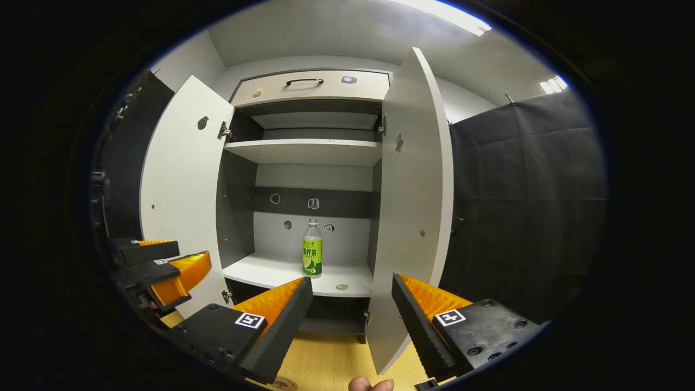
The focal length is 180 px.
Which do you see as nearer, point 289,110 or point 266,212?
point 289,110

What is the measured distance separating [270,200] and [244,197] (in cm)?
11.9

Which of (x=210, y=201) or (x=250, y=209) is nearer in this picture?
(x=210, y=201)

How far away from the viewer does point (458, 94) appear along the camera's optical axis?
1.826m

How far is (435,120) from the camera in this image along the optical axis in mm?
164

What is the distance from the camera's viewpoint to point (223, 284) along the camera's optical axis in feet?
1.246

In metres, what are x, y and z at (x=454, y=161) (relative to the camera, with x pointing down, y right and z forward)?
(-0.316, 0.768, 1.079)

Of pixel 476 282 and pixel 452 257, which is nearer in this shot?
pixel 476 282

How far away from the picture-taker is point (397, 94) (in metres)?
0.289

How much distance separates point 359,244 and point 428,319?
66.6 cm

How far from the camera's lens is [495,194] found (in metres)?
0.719

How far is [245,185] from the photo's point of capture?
1.931 feet

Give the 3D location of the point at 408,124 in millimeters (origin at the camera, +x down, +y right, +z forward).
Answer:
(-140, 97, 249)

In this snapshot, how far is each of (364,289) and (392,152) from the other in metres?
0.426

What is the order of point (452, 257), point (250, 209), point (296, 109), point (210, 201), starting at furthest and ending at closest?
point (452, 257) > point (250, 209) > point (296, 109) > point (210, 201)

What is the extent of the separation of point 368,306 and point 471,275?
0.772 metres

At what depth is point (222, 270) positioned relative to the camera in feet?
1.349

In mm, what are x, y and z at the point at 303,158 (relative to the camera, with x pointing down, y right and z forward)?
(-165, -160, 589)

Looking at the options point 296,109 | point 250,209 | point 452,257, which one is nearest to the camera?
point 296,109

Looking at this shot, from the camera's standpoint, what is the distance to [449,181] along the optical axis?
0.159 metres

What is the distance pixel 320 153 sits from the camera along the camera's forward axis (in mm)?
516

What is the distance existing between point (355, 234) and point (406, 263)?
0.497 m

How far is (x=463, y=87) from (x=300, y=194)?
10.633 feet
